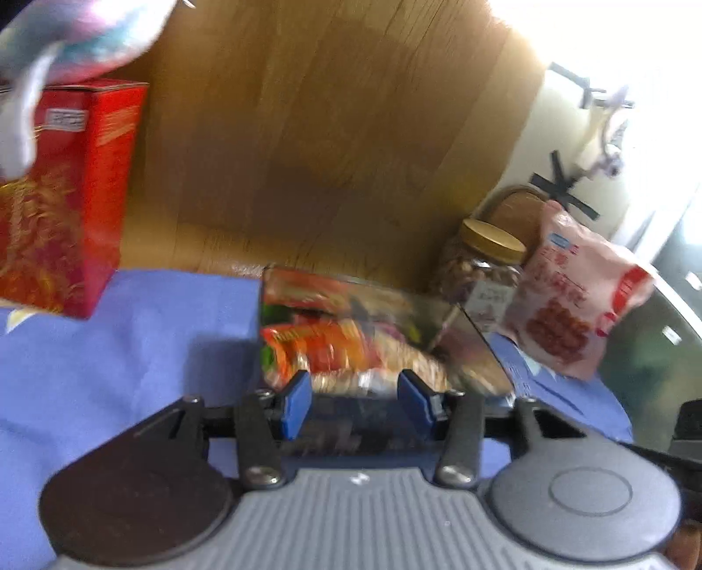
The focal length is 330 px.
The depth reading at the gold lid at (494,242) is 13.7 in.
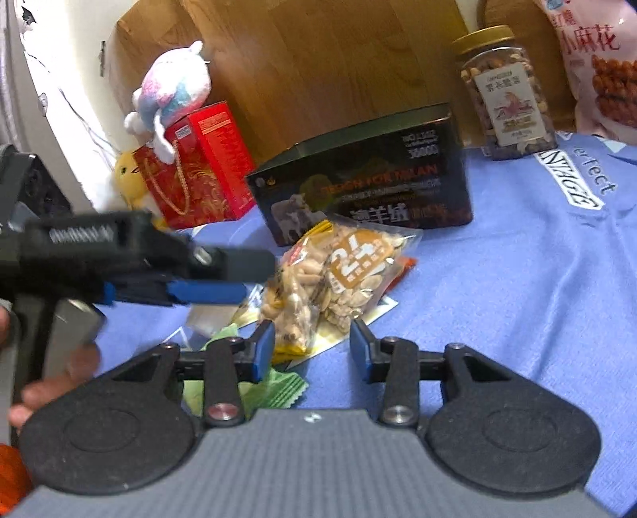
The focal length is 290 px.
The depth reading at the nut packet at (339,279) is 6.5 in.
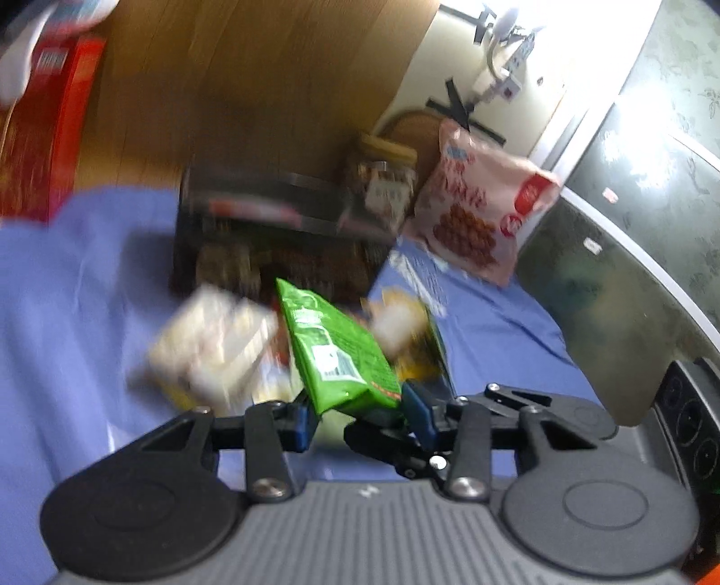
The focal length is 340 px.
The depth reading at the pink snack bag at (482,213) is 20.1 in.
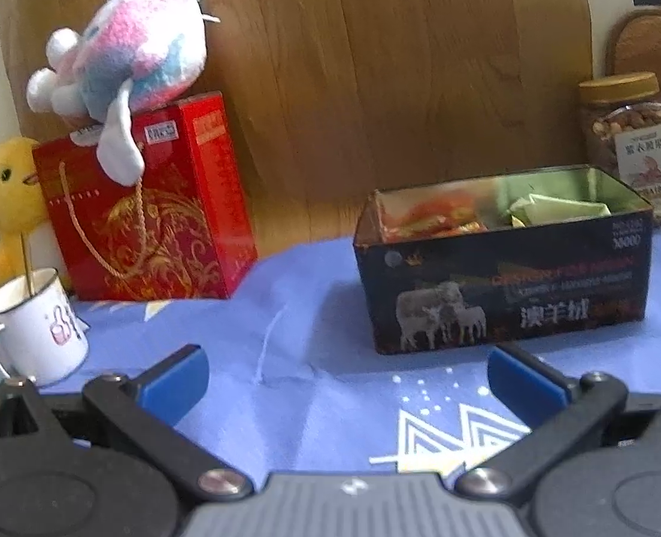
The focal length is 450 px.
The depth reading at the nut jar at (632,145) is 13.3 in.
